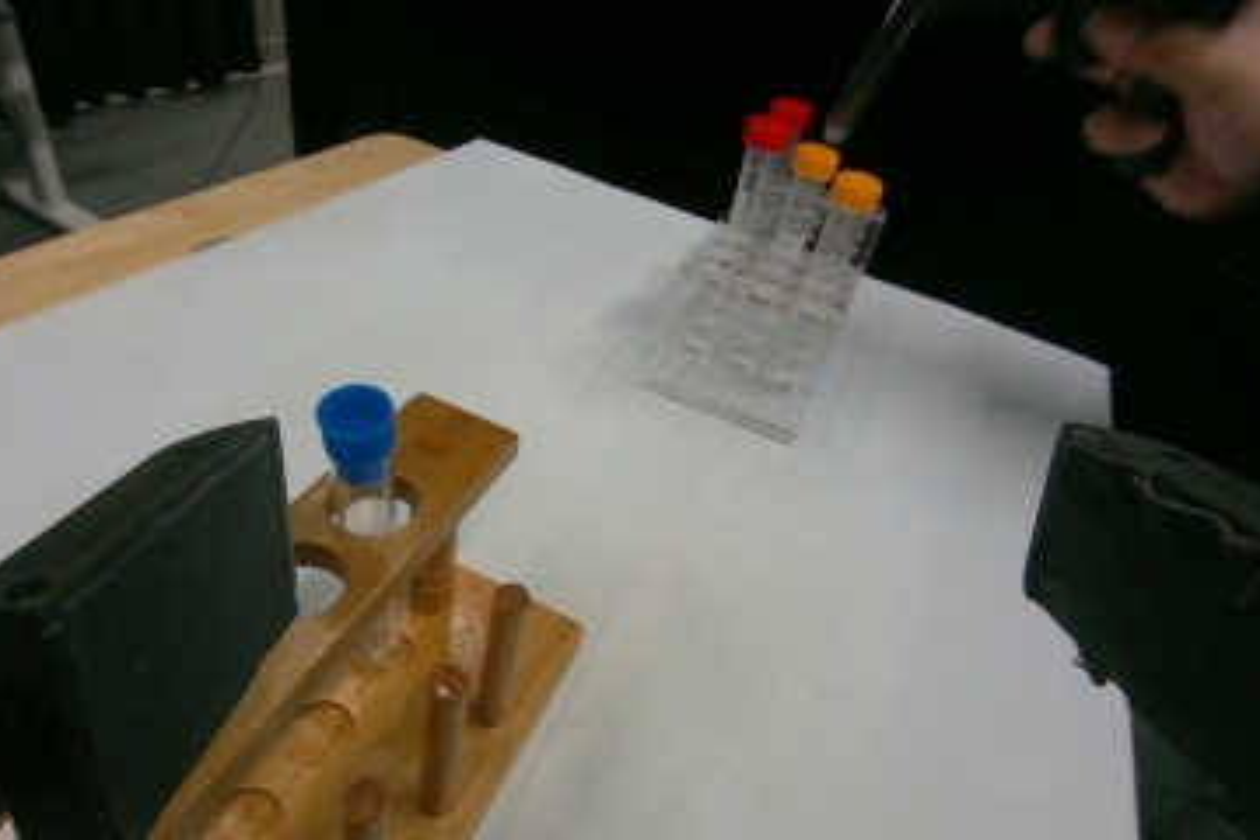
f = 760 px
[INFO] the blue cap physical width: 15mm
[INFO] the blue cap distance from lens: 166mm
[INFO] the wooden tube rack z-depth: 212mm
[INFO] 3D distance between the blue cap at pixel (355, 411) and the wooden tube rack at pixel (316, 750): 108mm
